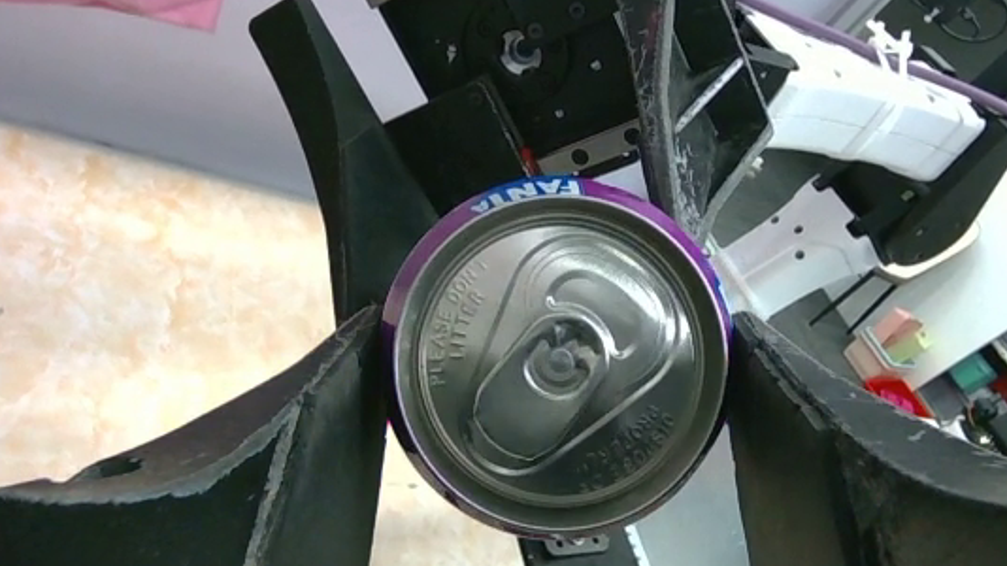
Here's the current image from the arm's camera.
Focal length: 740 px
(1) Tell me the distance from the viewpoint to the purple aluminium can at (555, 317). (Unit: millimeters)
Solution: 120 mm
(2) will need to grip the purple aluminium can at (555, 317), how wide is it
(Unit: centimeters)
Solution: 5.6 cm
